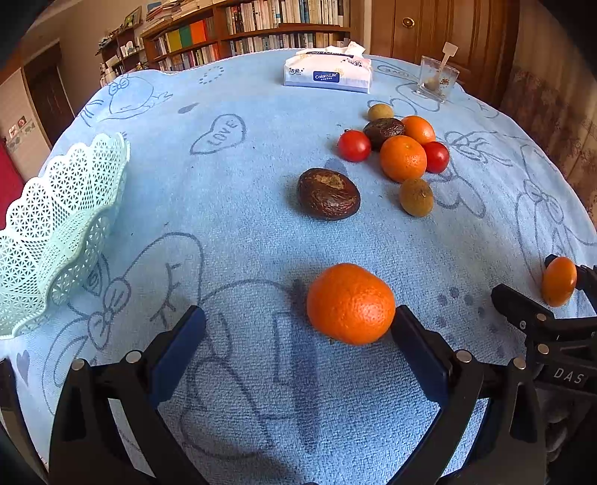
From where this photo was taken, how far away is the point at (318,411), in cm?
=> 8.2 centimetres.
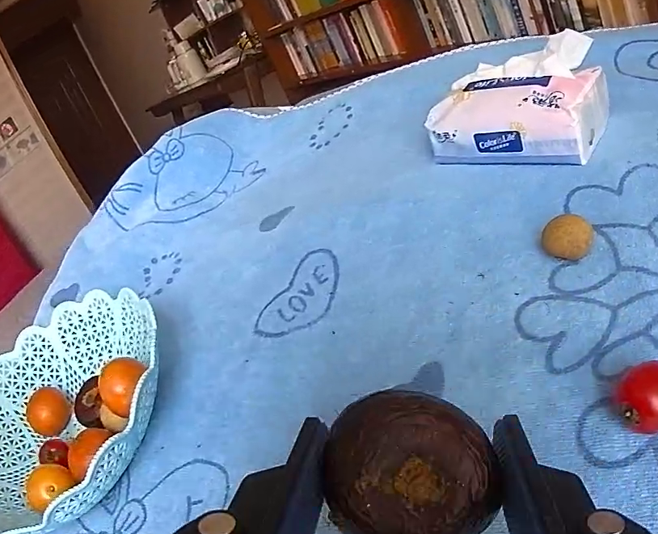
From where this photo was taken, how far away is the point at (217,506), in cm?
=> 23.0 centimetres.
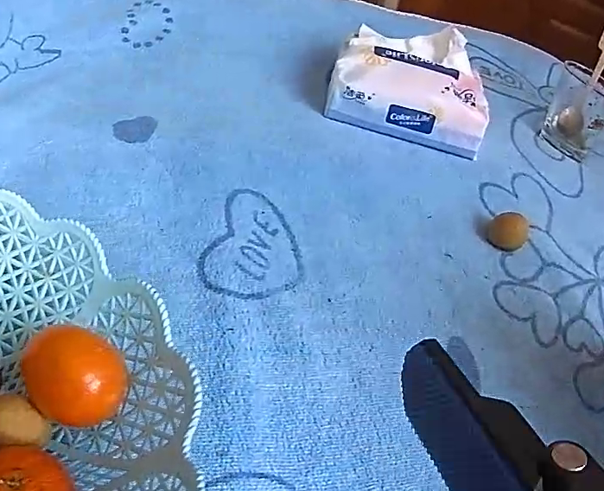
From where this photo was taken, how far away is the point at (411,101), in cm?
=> 38.7 centimetres.
